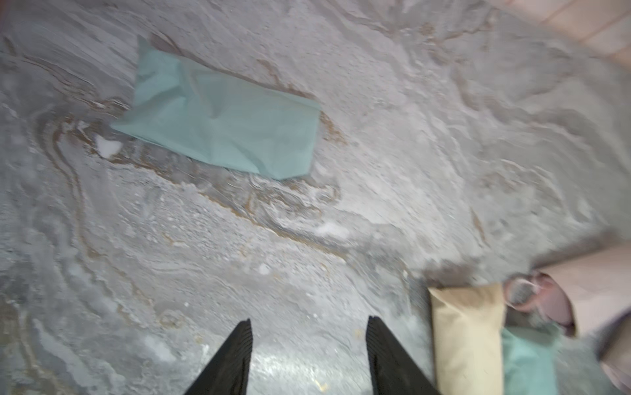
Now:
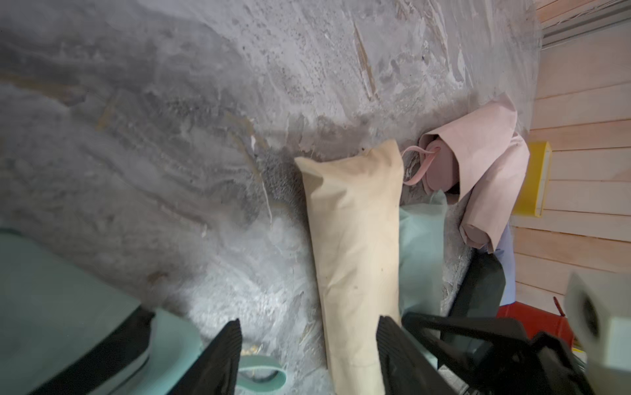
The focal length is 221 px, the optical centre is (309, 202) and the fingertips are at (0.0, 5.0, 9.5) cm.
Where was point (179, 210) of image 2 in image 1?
[371, 304]
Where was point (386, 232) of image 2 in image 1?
[489, 346]
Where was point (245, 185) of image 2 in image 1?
[398, 295]
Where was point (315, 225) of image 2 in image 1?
[438, 328]
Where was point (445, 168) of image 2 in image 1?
[559, 303]
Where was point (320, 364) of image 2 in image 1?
out of view
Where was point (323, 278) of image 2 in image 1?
[441, 362]
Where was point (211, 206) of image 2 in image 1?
[383, 304]
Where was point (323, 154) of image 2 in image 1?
[444, 281]
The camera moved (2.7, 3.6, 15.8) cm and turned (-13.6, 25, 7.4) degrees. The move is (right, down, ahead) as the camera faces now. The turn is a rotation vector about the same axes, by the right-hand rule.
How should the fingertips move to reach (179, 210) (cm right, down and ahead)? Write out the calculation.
Same point in image 1: (371, 304)
Lens distortion: small
Corrected for the turn = (371, 304) rotated by (13.6, -25, -7.4) degrees = (280, 241)
Parallax in x = 280 - 179 = 101 px
Pixels from centre = 280 - 309 = -29 px
Depth = (focal length * move right - pixels from centre * move ahead) / parallax = (221 * 2.7 - (-29) * 15.8) / 101 = (596.7 - (-458.2)) / 101 = 1054.9 / 101 = 10.4 cm
Right of the camera = (x - centre x) * depth / focal length = (179 - 309) * 10.4 / 221 = -6.1 cm
Down from the camera = (y - centre y) * depth / focal length = (210 - 202) * 10.4 / 221 = 0.4 cm
From the fingertips = (right, down, depth) - fingertips = (-6.1, 0.4, 10.4) - (0.0, 5.0, 9.5) = (-6.1, -4.6, 0.9) cm
Would closing now pinch that exact spot? no
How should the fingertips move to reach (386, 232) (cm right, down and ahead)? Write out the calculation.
Same point in image 1: (489, 346)
Lens distortion: small, but non-square pixels can throw off triangulation
Estimated depth: about 13.5 cm
Right of the camera = (x - centre x) * depth / focal length = (386 - 309) * 13.5 / 221 = 4.7 cm
Down from the camera = (y - centre y) * depth / focal length = (232 - 202) * 13.5 / 221 = 1.8 cm
From the fingertips = (right, down, depth) - fingertips = (4.7, 1.8, 13.5) - (0.0, 5.0, 9.5) = (4.7, -3.2, 4.0) cm
Would closing now pinch that exact spot? no
